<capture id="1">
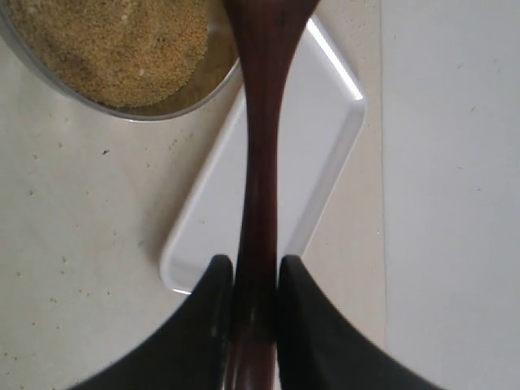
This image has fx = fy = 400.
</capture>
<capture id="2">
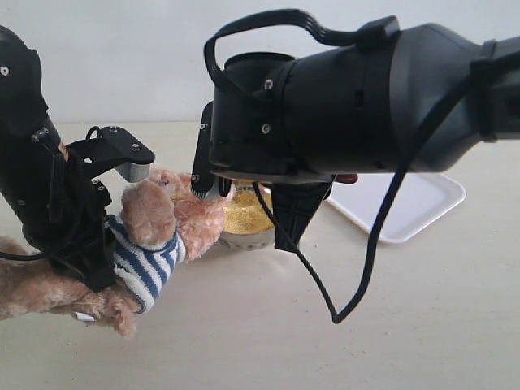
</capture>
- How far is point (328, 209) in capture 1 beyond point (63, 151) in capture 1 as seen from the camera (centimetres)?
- Around 24.3 centimetres, I think.
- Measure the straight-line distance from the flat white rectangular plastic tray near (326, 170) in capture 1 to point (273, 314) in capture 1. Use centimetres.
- Around 35.7 centimetres, point to point.
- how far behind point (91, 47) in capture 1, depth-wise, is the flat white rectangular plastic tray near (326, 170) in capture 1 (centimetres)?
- It's 26.8 centimetres deeper.
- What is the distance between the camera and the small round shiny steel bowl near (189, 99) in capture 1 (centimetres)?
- 21.9 centimetres, roughly.
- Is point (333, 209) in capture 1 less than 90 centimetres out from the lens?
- Yes
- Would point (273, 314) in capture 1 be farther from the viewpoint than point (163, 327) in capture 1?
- Yes
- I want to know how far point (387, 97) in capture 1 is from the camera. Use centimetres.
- 50.1 centimetres.
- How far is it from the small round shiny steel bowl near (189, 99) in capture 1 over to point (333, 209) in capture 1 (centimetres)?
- Somewhere around 31.1 centimetres.
